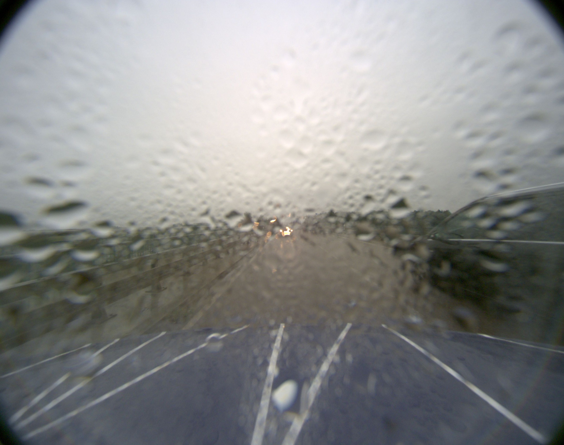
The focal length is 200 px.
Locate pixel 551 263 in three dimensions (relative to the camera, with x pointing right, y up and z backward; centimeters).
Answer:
(295, -43, -218)

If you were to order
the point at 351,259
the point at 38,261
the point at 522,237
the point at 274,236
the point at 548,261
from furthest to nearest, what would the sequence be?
1. the point at 274,236
2. the point at 351,259
3. the point at 38,261
4. the point at 522,237
5. the point at 548,261

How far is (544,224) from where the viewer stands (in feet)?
7.79

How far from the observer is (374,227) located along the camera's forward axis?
17.6 meters

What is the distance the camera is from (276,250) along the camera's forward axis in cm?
1187

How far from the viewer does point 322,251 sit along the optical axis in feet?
34.6

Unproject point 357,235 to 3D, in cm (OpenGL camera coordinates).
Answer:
(738, -108, -1958)

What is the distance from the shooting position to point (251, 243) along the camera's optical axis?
1594cm

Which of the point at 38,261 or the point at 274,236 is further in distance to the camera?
the point at 274,236

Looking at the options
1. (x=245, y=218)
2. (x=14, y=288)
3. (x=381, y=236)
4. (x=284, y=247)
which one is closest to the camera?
(x=14, y=288)

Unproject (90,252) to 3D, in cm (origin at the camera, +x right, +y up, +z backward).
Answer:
(-541, -78, -555)

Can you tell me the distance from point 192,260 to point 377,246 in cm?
1011

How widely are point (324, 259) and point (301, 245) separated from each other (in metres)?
5.25

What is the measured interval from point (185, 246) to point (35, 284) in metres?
6.50

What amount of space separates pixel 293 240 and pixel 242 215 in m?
45.1

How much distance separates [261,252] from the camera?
36.8ft

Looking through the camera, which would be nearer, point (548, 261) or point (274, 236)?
point (548, 261)

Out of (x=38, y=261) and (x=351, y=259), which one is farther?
(x=351, y=259)

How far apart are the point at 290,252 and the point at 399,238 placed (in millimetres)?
6553

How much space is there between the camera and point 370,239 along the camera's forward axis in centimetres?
1537

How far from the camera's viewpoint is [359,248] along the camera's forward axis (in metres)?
11.0

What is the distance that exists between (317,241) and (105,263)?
12824mm

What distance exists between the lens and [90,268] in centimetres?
554
